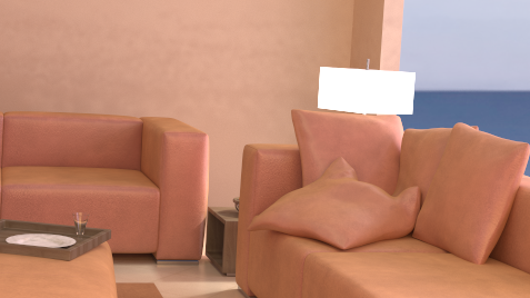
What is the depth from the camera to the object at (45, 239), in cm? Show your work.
Edge pixels: (7, 237), (75, 242)
Real span across the line of sight: about 23.8 cm
Span in the image = sqrt((75 - 7)^2 + (242 - 237)^2) = 68 px
Focal length: about 990 px
Distance from the camera = focal length * real span / span in the image = 990 * 23.8 / 68 = 346.5 cm
